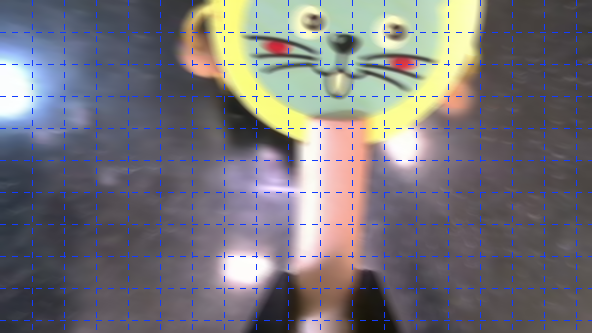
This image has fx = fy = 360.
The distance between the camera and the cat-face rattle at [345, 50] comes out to 8 cm.
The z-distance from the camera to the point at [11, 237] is 14 cm.
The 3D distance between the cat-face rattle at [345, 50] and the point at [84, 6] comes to 7 cm.
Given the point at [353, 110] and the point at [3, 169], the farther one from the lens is the point at [3, 169].
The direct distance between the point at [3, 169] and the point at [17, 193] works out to 1 cm.
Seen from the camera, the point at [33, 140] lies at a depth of 12 cm.
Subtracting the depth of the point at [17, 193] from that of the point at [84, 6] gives -3 cm.
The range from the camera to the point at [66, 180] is 12 cm.
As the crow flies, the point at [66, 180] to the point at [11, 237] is 4 cm.
